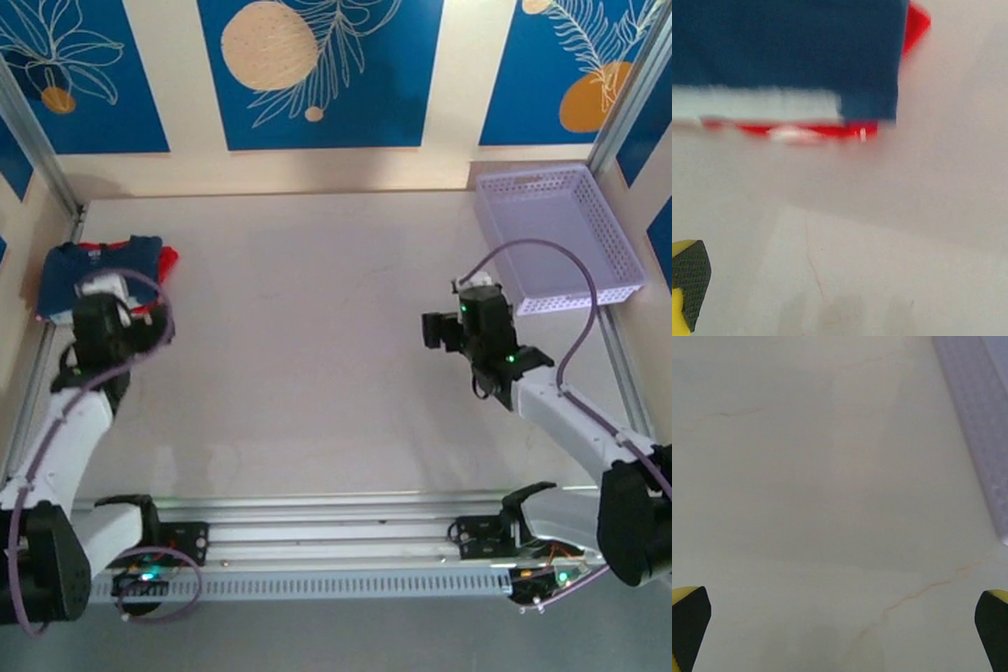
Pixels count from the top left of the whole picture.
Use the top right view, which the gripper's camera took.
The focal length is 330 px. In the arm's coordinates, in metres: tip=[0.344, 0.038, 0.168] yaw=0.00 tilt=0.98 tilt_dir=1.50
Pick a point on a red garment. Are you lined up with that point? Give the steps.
Red garment: at (915, 23)
Where the gripper would land if lowered vertically: (852, 297)
Offset right in the picture ≈ 0.056 m
Offset up in the picture ≈ 0.233 m
Picture right, in the arm's axes = (cos(yaw), sin(yaw)) = (cos(0.00), sin(0.00)) = (1.000, 0.000)
Picture up, in the arm's axes = (-sin(yaw), cos(yaw)) = (0.000, 1.000)
Move = offset right × picture right + offset up × picture up = 0.056 × (1.000, 0.000) + 0.233 × (0.000, 1.000) = (0.056, 0.233) m
Target = tip + move = (0.344, 0.038) + (0.056, 0.233) = (0.400, 0.271) m
Distance to move = √(0.056² + 0.233²) = 0.240 m
Lined up (within 0.02 m)? 0.240 ≥ 0.02, so no
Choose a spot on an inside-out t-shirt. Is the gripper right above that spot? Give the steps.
Inside-out t-shirt: at (766, 42)
Where the gripper would land if lowered vertically: (852, 297)
Offset right in the picture ≈ -0.069 m
Offset up in the picture ≈ 0.164 m
Picture right, in the arm's axes = (cos(yaw), sin(yaw)) = (cos(0.00), sin(0.00)) = (1.000, 0.000)
Picture up, in the arm's axes = (-sin(yaw), cos(yaw)) = (0.000, 1.000)
Move = offset right × picture right + offset up × picture up = -0.069 × (1.000, 0.000) + 0.164 × (0.000, 1.000) = (-0.069, 0.164) m
Target = tip + move = (0.344, 0.038) + (-0.069, 0.164) = (0.275, 0.202) m
Distance to move = √((-0.069)² + 0.164²) = 0.178 m
Lined up (within 0.02 m)? 0.178 ≥ 0.02, so no
